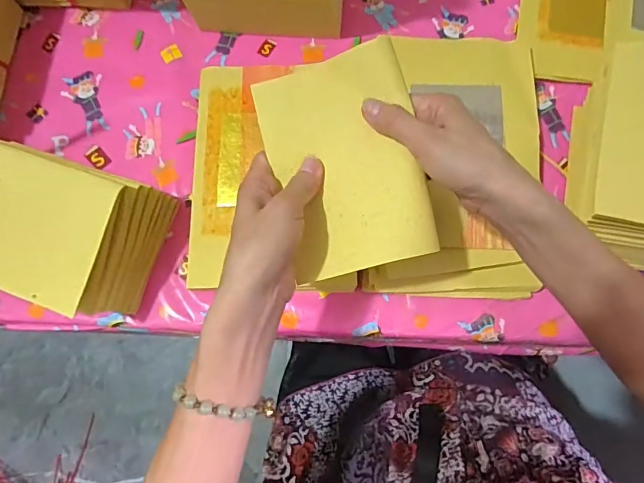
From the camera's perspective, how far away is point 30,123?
1.594ft

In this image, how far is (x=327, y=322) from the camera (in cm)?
41.8

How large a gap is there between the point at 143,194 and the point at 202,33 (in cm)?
21.9

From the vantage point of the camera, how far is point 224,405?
0.913 feet

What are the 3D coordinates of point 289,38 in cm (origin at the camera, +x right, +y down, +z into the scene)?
(-3.6, -23.2, 48.8)

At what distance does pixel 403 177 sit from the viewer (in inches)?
12.02

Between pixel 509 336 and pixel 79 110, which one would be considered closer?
pixel 509 336

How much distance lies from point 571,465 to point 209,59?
56.7 centimetres

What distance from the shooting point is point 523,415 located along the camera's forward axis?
0.474 meters

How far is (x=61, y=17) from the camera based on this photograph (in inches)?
20.19

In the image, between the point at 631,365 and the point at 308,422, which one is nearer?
the point at 631,365

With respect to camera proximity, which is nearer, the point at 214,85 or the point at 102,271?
the point at 102,271

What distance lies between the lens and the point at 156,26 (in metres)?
0.501

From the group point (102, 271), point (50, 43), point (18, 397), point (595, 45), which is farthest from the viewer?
point (18, 397)

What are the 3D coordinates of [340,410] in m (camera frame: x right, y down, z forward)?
(0.025, 0.210, 0.532)

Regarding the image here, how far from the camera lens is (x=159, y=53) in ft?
1.615

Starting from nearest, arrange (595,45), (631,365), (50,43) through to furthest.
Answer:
(631,365)
(595,45)
(50,43)

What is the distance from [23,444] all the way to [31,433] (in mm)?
29

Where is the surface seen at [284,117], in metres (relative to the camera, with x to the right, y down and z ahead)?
(-0.028, -0.096, 0.333)

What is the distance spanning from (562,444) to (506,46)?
414mm

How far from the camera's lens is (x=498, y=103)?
414mm

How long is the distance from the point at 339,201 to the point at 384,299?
0.137 metres

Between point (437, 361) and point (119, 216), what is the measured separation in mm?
429
